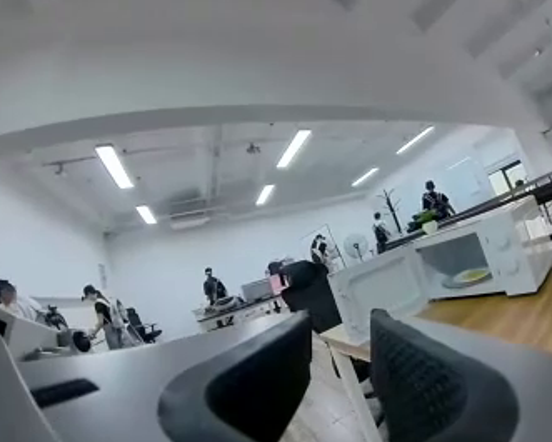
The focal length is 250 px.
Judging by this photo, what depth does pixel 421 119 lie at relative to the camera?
7.564ft

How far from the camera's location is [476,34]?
245.4cm

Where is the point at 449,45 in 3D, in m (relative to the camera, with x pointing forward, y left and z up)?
(2.720, -2.600, 2.758)

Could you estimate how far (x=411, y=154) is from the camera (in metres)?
4.798

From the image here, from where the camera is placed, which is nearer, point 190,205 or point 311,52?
point 311,52

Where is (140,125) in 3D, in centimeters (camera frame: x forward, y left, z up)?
(150.1, 87.4, 56.4)

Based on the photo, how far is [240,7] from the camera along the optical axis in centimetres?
174.3

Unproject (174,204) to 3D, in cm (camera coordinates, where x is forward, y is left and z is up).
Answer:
(580.0, 232.2, 34.1)

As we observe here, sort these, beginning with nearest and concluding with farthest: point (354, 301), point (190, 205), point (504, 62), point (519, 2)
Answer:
1. point (354, 301)
2. point (519, 2)
3. point (504, 62)
4. point (190, 205)

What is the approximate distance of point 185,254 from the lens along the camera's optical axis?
235.16 inches

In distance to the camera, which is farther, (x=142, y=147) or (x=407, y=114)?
(x=142, y=147)

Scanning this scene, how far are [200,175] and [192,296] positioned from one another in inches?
106.82

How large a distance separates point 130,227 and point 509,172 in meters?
8.252

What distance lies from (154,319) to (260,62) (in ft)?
18.883

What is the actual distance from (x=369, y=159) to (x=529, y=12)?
4.055 meters

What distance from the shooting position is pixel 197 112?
1.521 m

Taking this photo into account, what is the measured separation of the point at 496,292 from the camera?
0.596 metres

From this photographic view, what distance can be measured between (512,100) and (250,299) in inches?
235.74

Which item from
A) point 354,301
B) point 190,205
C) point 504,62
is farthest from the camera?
point 190,205

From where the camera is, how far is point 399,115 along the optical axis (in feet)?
7.015

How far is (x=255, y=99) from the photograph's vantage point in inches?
62.99

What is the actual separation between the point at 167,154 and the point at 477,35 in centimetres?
547.5

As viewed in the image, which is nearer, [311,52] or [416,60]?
[311,52]
